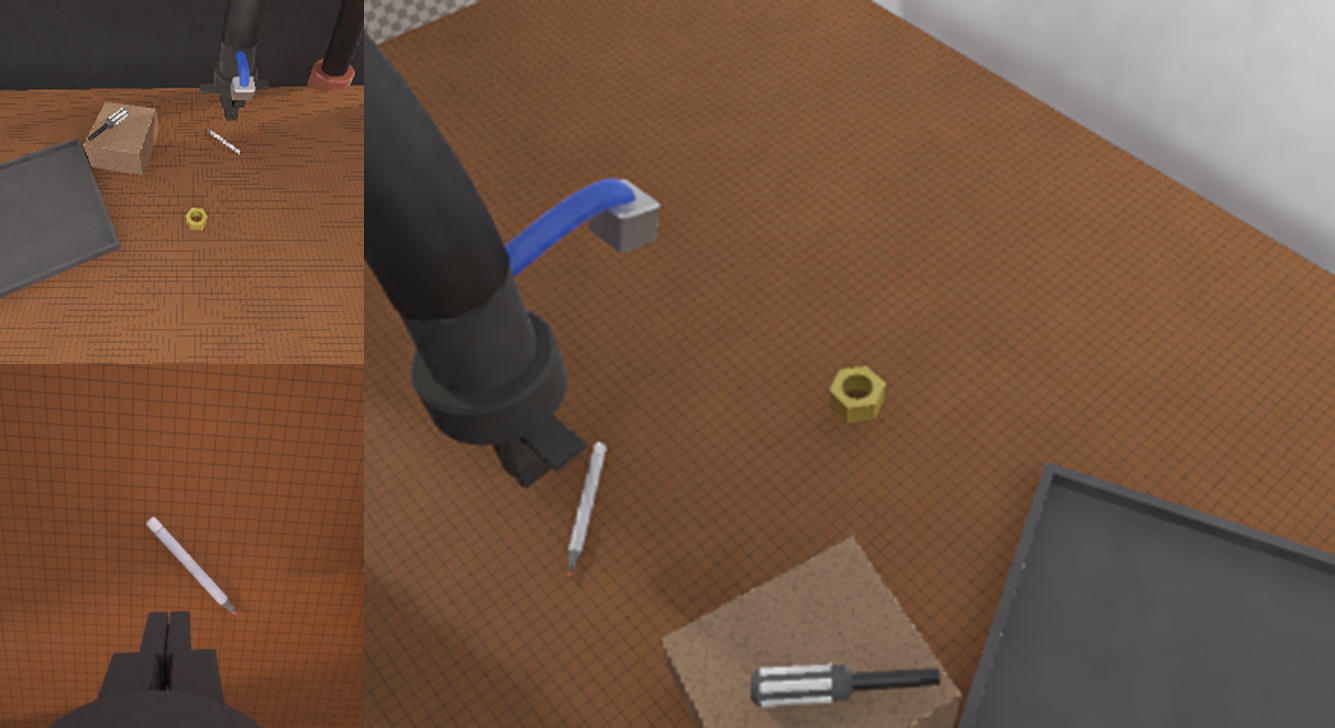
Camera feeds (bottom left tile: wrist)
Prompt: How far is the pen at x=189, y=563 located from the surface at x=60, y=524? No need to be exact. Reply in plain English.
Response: 9 centimeters

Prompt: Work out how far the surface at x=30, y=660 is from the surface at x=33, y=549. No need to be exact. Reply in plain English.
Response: Estimated: 9 centimeters.

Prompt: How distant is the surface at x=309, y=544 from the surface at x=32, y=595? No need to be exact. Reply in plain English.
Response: They're about 20 centimeters apart.

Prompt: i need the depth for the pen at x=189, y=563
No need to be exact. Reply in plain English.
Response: 18 centimeters, roughly.

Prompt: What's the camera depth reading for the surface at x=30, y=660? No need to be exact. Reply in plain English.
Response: 22 centimeters from the camera.

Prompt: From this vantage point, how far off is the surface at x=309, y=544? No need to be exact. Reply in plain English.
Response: 19 centimeters or so.

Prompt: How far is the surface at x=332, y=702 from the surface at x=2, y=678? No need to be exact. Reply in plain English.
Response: That's roughly 27 centimeters.

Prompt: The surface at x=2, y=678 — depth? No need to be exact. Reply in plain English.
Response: Estimated at 22 centimeters.

